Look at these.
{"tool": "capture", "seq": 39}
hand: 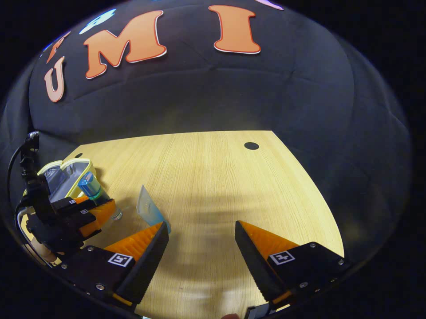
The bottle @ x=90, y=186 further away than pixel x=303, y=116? No
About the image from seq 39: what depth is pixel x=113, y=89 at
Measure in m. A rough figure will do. 0.39 meters
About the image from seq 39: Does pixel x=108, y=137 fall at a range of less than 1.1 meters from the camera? Yes
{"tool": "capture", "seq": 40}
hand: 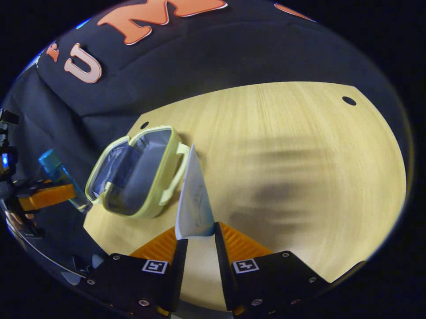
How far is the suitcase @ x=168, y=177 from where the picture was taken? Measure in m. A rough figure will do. 0.31 meters
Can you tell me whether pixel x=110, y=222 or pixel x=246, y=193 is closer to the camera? Pixel x=246, y=193
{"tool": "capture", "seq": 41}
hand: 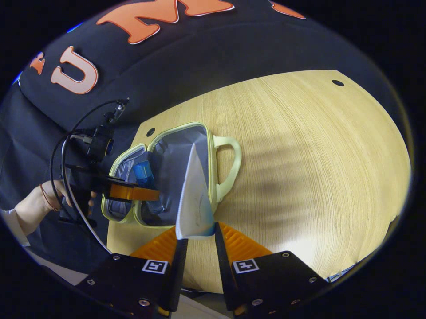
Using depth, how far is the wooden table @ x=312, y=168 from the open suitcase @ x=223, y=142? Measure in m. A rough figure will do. 0.21 meters
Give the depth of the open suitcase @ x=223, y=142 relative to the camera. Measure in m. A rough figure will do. 0.32 meters
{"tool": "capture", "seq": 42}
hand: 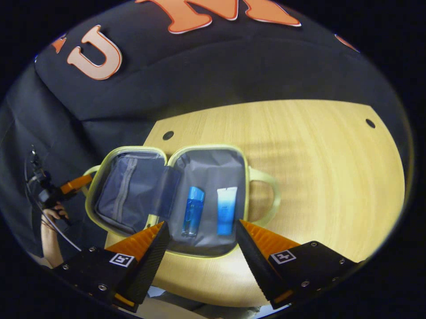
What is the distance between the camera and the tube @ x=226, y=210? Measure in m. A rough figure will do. 0.29 meters
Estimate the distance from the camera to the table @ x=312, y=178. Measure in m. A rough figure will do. 0.30 meters
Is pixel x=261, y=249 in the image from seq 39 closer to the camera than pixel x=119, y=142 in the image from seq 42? Yes
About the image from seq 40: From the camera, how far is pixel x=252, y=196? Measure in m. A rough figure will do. 0.26 meters
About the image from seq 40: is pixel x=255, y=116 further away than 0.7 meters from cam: No
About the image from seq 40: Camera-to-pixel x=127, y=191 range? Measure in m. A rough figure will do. 0.37 meters
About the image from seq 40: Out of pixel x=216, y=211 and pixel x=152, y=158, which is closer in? Pixel x=216, y=211
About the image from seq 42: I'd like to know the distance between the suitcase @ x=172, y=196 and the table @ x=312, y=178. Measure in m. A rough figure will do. 0.37 meters
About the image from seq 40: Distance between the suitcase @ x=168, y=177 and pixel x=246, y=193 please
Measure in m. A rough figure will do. 0.17 meters
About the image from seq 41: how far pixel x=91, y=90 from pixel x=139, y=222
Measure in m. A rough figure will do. 0.62 meters
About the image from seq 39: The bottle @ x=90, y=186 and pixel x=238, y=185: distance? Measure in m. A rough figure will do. 0.33 meters
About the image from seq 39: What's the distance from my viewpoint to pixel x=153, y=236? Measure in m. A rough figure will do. 0.11 meters
